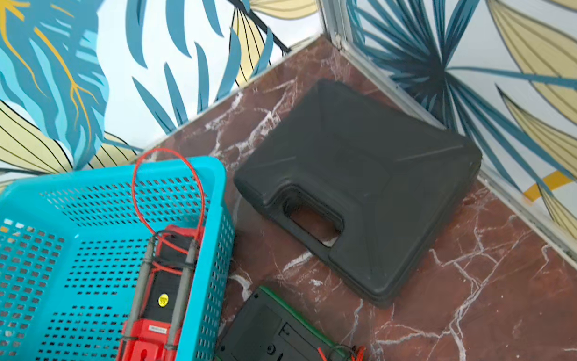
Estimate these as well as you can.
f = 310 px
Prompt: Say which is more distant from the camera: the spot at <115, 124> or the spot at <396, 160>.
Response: The spot at <115, 124> is further.

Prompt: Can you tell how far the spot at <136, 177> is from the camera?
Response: 15.8 inches, roughly.

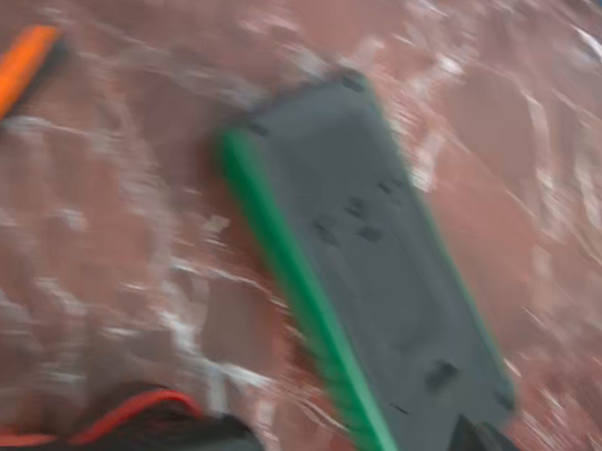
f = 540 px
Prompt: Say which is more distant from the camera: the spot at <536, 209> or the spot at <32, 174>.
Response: The spot at <536, 209> is further.

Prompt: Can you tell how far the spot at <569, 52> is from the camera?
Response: 17.3 inches, roughly.

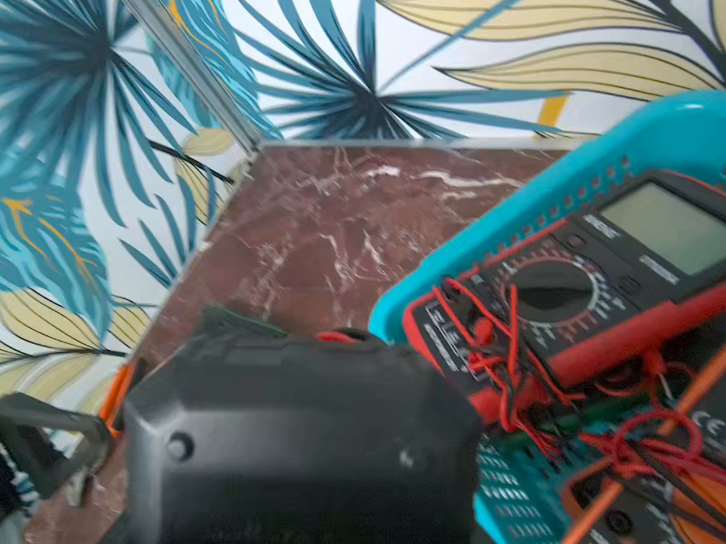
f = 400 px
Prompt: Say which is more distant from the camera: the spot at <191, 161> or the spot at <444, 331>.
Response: The spot at <191, 161> is further.

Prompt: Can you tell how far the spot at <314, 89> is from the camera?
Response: 23.5 inches, roughly.

